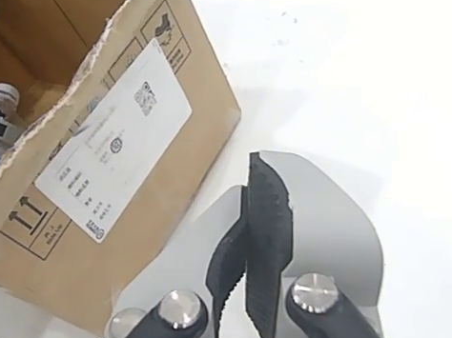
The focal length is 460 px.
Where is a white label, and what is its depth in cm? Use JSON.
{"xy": [102, 166], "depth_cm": 28.1}
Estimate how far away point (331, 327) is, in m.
0.079
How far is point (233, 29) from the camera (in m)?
0.514
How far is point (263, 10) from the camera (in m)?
0.516
